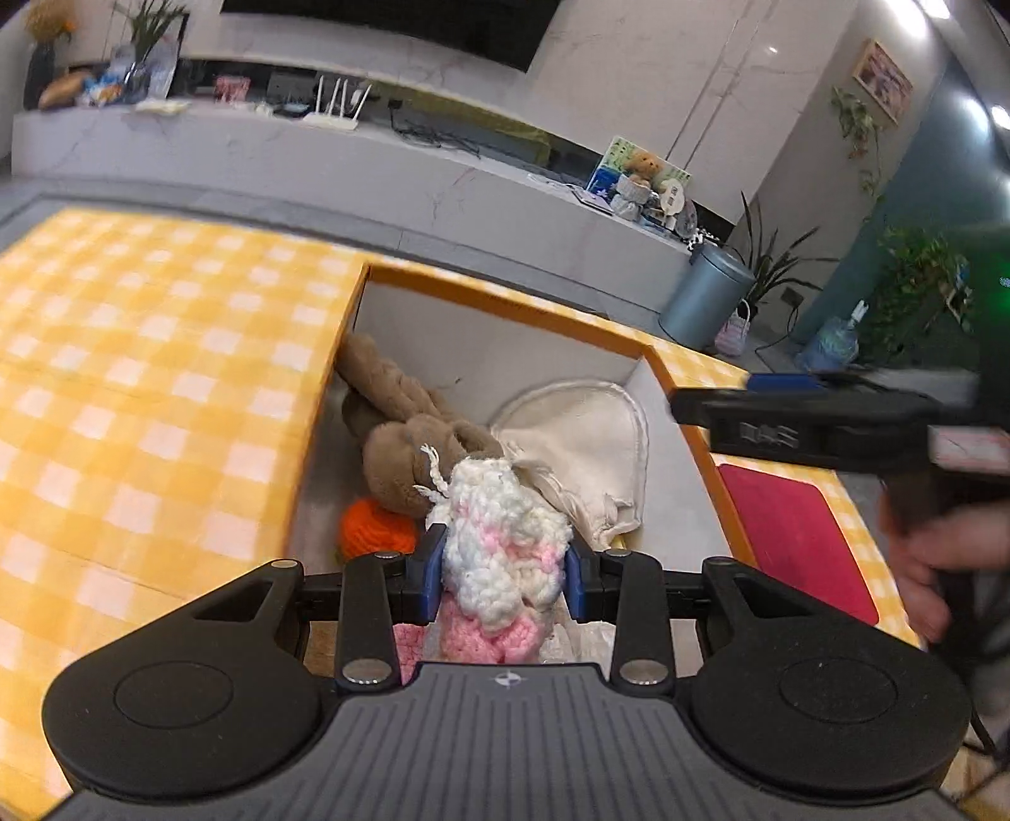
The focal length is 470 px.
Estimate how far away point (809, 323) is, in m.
2.268
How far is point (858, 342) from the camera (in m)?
2.200
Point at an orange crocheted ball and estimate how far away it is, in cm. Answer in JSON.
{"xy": [370, 528], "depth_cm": 21.6}
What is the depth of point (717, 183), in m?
1.719
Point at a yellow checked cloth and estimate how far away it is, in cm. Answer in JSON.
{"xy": [166, 354], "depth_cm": 29.0}
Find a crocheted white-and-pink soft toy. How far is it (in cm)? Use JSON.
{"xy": [506, 542], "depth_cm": 11.9}
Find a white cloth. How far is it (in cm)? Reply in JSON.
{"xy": [573, 437], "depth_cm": 36.2}
